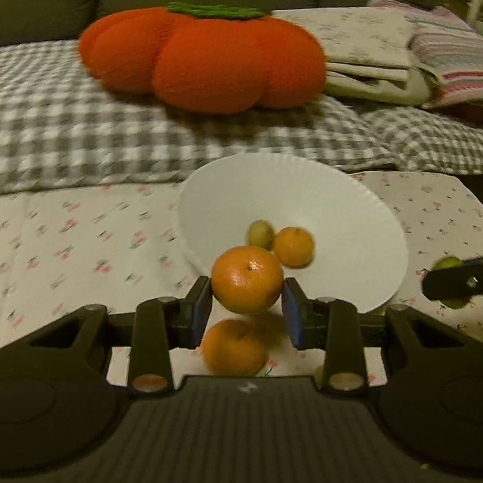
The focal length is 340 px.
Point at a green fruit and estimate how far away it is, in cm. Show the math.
Pixel: (260, 233)
Endpoints: (247, 230), (274, 237)
Apparent size = √((274 − 247)² + (237 − 230)²) = 28 px
Real size ≈ 2.4 cm
Depth = focal length × real size ÷ apparent size = 340 × 2.4 ÷ 28 = 29.1 cm
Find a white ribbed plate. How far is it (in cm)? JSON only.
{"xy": [360, 261], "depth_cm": 29.4}
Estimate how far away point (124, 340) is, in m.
0.094
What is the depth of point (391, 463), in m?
0.037
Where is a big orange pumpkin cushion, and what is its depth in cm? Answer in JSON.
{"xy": [205, 65], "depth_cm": 33.5}
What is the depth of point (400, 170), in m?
0.448
